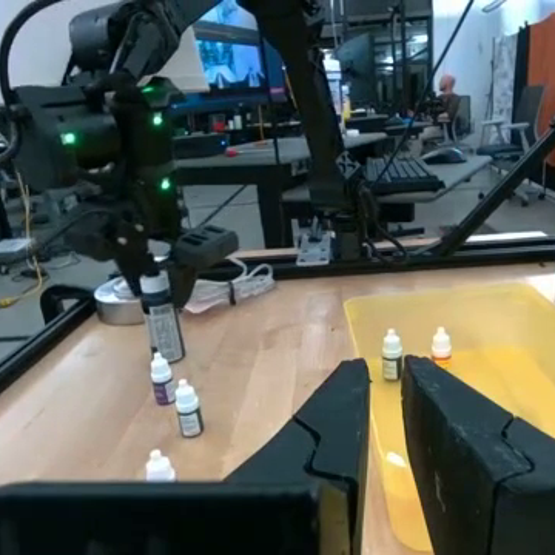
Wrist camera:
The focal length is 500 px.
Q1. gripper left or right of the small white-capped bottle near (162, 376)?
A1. Right

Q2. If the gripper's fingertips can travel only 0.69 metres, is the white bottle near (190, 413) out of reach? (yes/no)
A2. No

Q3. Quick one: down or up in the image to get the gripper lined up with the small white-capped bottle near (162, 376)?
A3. Down

